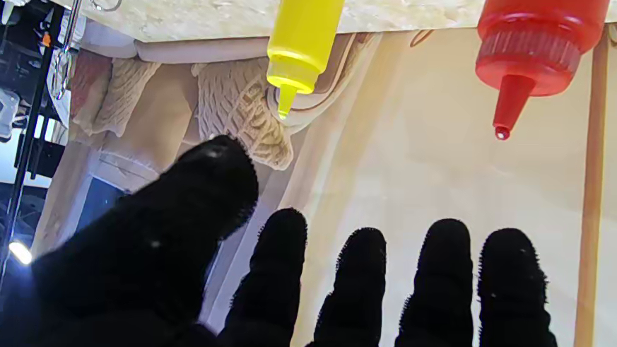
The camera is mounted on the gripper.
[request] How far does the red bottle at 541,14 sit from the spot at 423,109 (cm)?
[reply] ~27.5 centimeters
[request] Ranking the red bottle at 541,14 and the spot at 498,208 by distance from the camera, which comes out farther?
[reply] It would be the spot at 498,208.
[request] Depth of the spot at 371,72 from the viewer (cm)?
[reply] Depth: 47.2 centimeters.
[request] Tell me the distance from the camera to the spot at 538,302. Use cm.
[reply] Roughly 10.5 centimeters.
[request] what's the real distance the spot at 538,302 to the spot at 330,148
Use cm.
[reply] About 37.6 centimeters.
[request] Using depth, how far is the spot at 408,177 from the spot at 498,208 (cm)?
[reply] 9.1 centimeters
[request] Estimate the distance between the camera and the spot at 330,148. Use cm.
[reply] The camera is 47.3 centimeters from the spot at 330,148.
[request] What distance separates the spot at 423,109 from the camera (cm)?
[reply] Somewhere near 42.2 centimeters.
